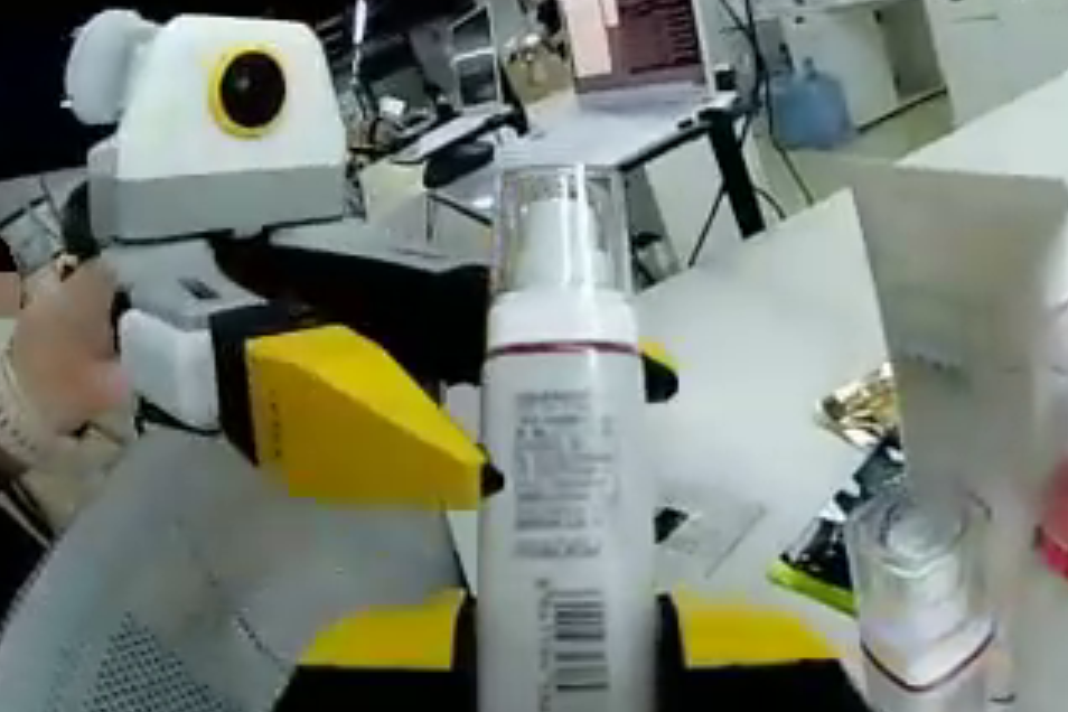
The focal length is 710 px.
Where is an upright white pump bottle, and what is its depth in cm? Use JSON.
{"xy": [562, 518], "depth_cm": 10.5}
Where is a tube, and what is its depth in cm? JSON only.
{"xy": [965, 317], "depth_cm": 12.7}
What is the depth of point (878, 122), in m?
3.489
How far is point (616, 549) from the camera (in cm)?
10.4
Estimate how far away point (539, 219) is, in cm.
13.6
